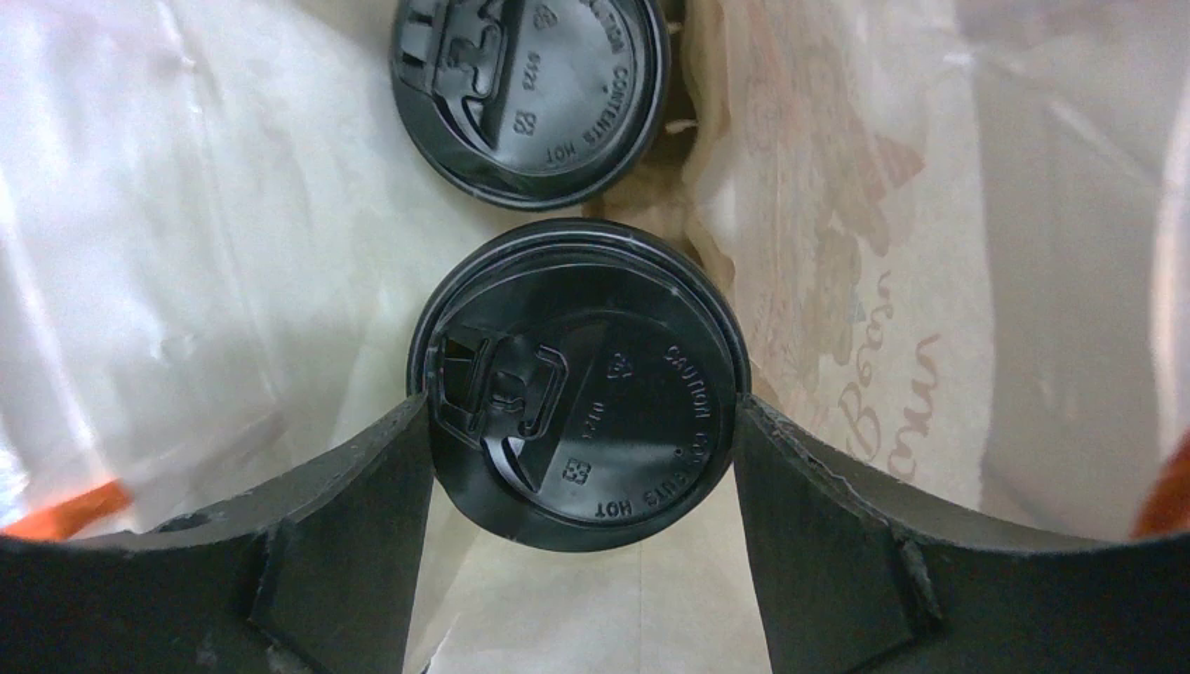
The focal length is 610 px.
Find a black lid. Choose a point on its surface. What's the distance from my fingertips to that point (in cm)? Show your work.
Where the fingertips would meet: pixel (585, 407), depth ≈ 15.0 cm
Black lid: pixel (580, 358), depth ≈ 14.4 cm
Ahead = object depth − fingertip depth = 14.4 − 15.0 = -0.6 cm
Right of the fingertips ≈ -0.1 cm
Down from the fingertips ≈ -1.2 cm
Total distance = √(ahead² + right² + down²) = √((-0.6)² + (-0.1)² + (-1.2)²) = 1.3 cm
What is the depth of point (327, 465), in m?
0.097
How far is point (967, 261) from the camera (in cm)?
14.7
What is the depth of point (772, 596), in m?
0.115
